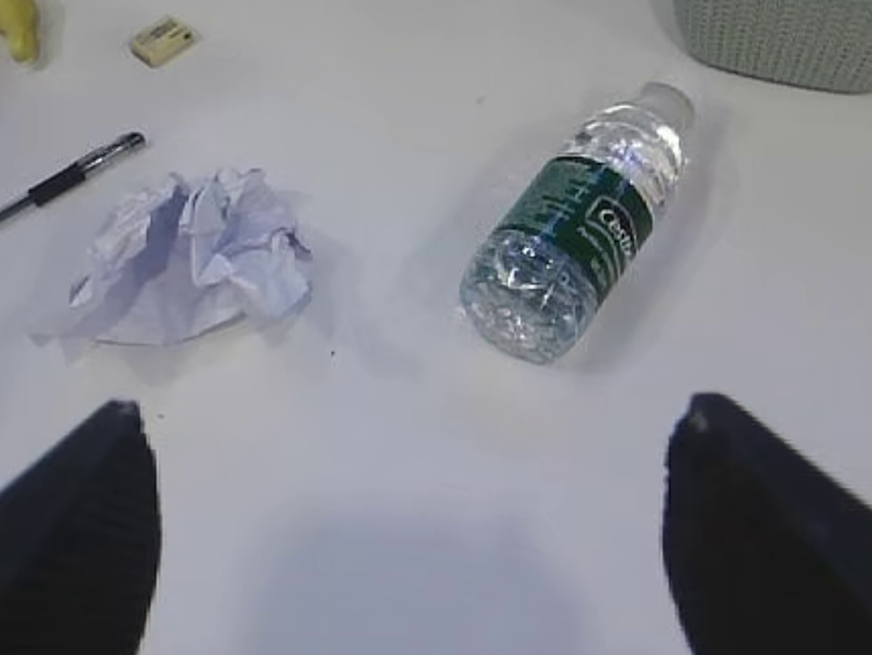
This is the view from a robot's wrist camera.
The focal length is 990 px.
hand lateral shift for the bottle at (578, 224)	Right: 0.082 m
jaw tips to the bottle at (578, 224) forward along the gripper's pointing direction	0.297 m
